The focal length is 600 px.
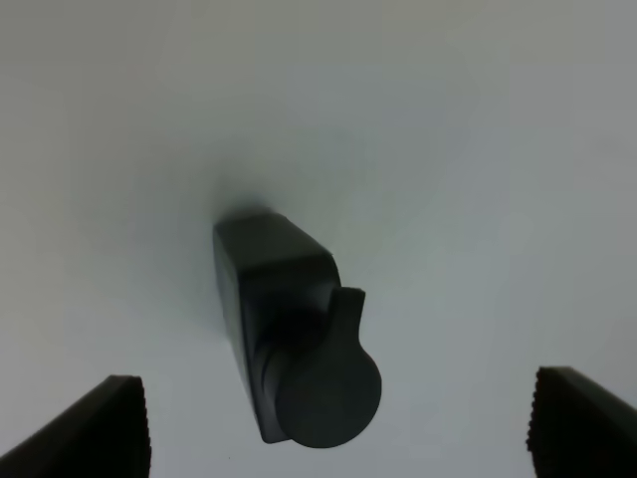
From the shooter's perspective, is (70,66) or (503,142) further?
(503,142)

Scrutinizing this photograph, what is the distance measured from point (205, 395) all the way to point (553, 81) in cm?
23.9

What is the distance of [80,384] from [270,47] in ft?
0.587

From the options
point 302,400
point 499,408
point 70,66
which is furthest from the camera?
point 499,408

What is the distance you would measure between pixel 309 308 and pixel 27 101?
15.3 centimetres

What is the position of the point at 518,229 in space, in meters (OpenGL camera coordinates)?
(0.105, 0.008, -0.329)

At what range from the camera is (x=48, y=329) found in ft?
0.903

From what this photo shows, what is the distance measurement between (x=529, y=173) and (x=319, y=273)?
17.2cm

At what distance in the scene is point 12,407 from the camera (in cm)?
27.9

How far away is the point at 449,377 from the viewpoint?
1.114 ft

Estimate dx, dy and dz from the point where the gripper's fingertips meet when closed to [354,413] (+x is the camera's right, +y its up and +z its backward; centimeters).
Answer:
(0.6, -2.1, -5.8)

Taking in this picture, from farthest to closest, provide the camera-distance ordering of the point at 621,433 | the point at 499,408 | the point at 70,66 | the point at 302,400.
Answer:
1. the point at 499,408
2. the point at 70,66
3. the point at 302,400
4. the point at 621,433

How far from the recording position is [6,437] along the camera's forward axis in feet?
0.924

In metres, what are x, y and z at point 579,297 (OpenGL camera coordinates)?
(0.148, -0.031, -0.351)

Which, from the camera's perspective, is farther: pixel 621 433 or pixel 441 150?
pixel 441 150

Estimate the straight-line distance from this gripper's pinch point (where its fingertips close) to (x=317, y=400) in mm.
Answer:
55

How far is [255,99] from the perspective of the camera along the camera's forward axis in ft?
0.908

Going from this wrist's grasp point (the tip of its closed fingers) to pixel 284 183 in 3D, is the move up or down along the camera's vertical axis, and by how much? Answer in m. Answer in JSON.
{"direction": "up", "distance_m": 0.059}

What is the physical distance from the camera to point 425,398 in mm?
339

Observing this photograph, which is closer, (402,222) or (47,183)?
(47,183)

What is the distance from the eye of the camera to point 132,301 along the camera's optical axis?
28.2 cm

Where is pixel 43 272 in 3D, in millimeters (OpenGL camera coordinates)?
(-124, -13, -269)

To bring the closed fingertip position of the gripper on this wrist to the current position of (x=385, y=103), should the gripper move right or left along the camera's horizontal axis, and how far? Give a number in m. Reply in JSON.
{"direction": "right", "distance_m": 0.027}

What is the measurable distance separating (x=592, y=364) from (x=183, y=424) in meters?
0.240

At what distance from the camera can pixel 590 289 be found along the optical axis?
35.2 cm

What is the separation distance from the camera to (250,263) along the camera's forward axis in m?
0.202

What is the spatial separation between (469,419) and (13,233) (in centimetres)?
25.7
